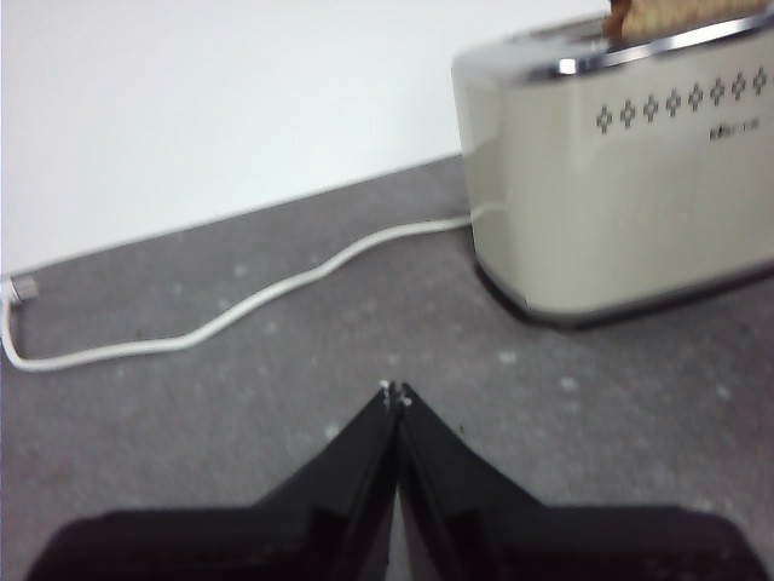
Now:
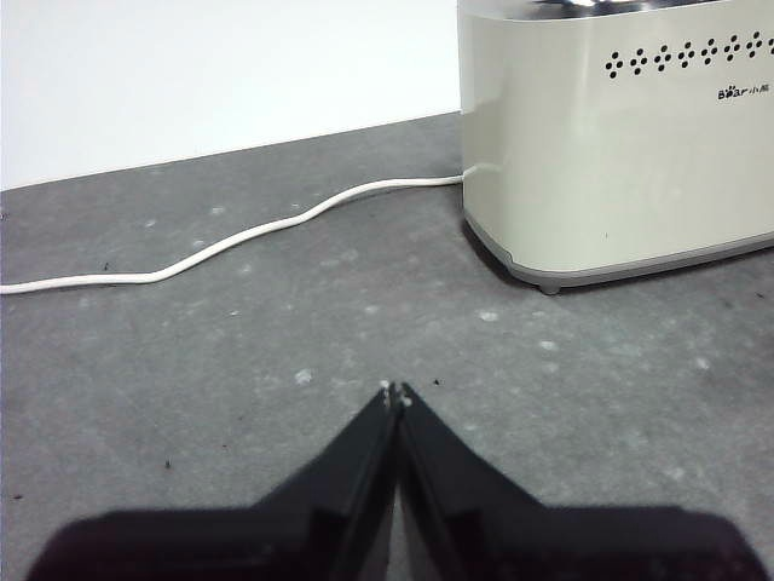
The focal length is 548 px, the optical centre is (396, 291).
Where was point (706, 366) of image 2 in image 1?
[727, 393]
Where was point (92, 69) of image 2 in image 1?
[115, 147]
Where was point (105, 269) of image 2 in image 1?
[138, 336]
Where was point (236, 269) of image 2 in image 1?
[262, 328]
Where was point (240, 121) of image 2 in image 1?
[256, 182]
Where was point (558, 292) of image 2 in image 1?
[575, 329]
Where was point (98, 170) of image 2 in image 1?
[125, 239]
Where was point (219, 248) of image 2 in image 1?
[245, 307]
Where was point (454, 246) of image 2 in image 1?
[469, 290]
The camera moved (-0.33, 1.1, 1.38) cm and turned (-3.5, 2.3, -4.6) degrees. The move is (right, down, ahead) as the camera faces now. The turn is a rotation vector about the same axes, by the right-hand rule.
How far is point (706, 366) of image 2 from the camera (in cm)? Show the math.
Same point in image 1: (727, 393)
Lens distortion: small
Without the rotation = (727, 393) rotated by (3.5, -2.3, 4.6) degrees = (687, 381)
Shift in x = 687 - 706 = -19 px
Pixels from centre = 687 - 396 = 291 px
Depth = (focal length × move right - pixels from centre × move ahead) / shift = (548 × (-0.33) - 291 × 1.38) / (-19) = (-180.84 - 401.58) / (-19) = -582.42 / (-19) = 30.7 cm
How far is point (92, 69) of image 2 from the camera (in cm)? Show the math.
Same point in image 1: (115, 147)
Lens distortion: small
Without the rotation = (115, 147) rotated by (3.5, -2.3, 4.6) degrees = (95, 83)
Shift in y = 83 - 69 = 14 px
Pixels from centre = 83 - 291 = -208 px
Depth = (focal length × move down - pixels from centre × move ahead) / shift = (548 × 1.1 - (-208) × 1.38) / 14 = (602.8 - (-287.04)) / 14 = 889.84 / 14 = 63.6 cm
